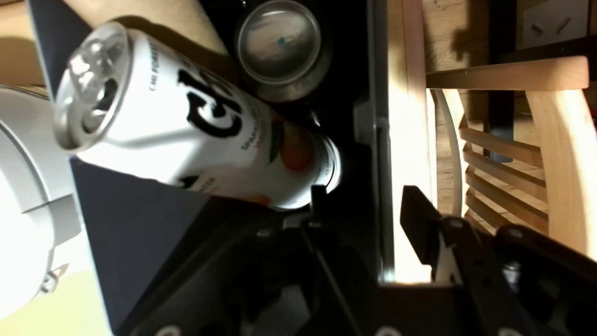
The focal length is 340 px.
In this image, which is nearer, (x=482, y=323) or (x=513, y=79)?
(x=482, y=323)

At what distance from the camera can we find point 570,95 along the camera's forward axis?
343mm

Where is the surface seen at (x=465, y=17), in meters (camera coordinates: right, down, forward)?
(0.533, -0.492, 1.114)

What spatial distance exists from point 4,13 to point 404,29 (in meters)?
0.557

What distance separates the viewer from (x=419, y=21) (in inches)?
17.65

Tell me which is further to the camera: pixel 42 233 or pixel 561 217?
pixel 561 217

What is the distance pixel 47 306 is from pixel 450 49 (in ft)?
4.252

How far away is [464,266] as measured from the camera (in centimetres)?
9.4

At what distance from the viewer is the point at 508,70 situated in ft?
1.373

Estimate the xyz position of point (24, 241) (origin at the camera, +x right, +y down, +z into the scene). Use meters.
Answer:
(-0.264, 0.069, 0.326)

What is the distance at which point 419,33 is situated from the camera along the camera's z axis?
0.451m

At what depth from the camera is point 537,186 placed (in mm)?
444

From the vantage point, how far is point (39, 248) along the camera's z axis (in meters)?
0.340

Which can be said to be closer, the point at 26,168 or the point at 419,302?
the point at 419,302

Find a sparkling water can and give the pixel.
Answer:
(186, 116)

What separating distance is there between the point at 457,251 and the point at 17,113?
0.420 m

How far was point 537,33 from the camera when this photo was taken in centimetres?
91.1

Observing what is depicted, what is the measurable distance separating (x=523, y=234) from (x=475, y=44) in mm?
1205
